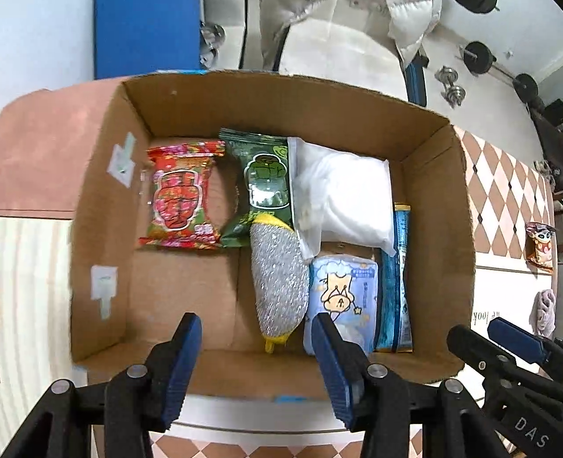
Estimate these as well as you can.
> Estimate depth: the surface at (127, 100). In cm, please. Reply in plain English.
The camera sees the surface at (127, 100) at a depth of 21.2 cm.
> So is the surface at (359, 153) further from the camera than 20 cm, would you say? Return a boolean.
True
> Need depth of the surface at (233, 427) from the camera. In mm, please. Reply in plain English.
Looking through the camera, the surface at (233, 427) is about 255 mm away.
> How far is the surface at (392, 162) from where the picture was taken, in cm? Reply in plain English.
The distance from the camera to the surface at (392, 162) is 32.9 cm.
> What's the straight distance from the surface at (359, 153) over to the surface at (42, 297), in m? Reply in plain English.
The distance of the surface at (359, 153) from the surface at (42, 297) is about 0.454 m.
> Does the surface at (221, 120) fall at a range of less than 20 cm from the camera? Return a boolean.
False
